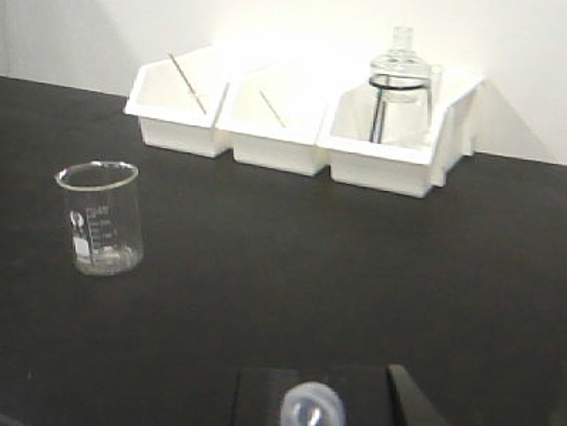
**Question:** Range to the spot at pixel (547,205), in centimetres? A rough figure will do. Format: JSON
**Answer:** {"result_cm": 86}

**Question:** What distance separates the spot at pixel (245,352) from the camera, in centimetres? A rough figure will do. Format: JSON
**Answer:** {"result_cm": 60}

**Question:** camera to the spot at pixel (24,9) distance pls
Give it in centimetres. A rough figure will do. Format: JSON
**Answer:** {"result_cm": 138}

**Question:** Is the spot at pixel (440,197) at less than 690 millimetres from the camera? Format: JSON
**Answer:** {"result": false}

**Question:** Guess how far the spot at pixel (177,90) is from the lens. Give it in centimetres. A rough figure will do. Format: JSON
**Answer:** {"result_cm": 111}

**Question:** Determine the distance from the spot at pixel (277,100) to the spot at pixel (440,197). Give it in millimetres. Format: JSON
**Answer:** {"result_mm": 322}

